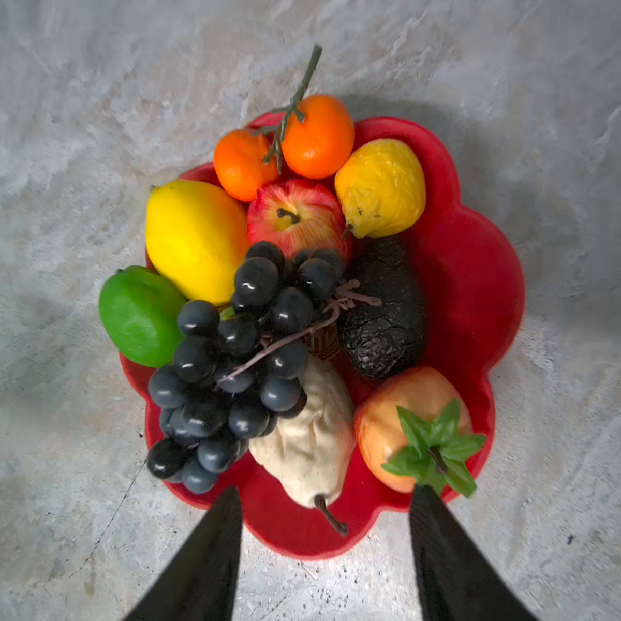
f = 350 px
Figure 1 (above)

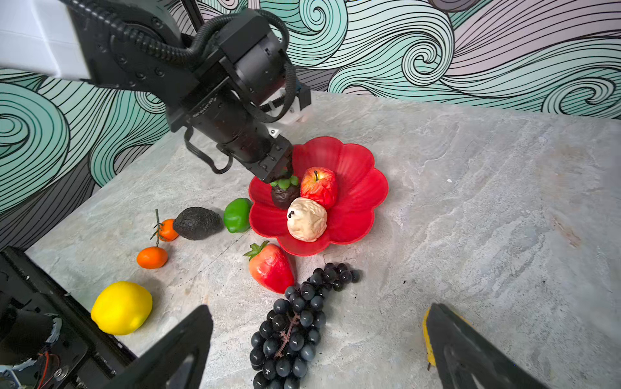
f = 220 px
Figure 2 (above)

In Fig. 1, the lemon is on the left.
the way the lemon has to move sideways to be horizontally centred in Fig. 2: right.
